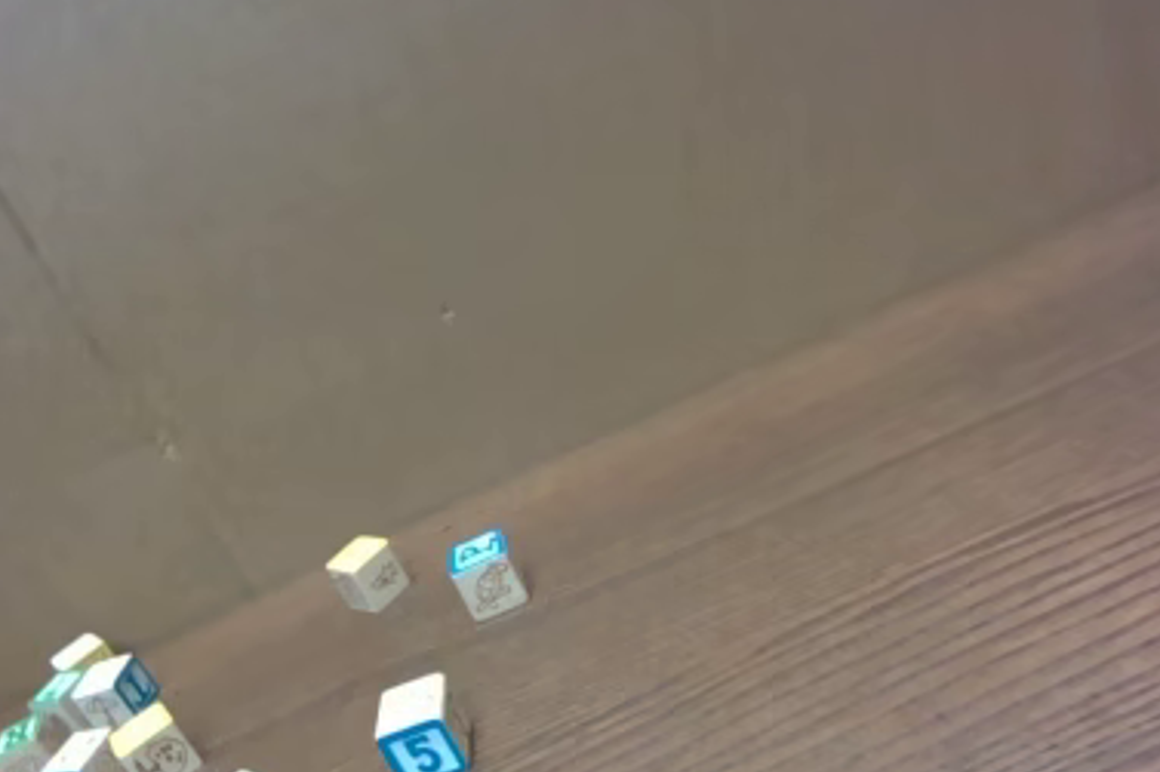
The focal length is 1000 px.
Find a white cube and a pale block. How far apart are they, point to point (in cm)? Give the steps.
White cube: pixel (487, 579), depth ≈ 49.1 cm
Pale block: pixel (152, 745), depth ≈ 48.7 cm
Offset in the image plane ≈ 18.3 cm
Depth offset = 49.1 - 48.7 = 0.4 cm
Total distance = √(offset in the image plane² + depth offset²) = √(18.3² + 0.4²) = 18.3 cm
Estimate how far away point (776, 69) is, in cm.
54.8
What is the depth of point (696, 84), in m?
0.549
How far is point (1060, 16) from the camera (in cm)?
55.1
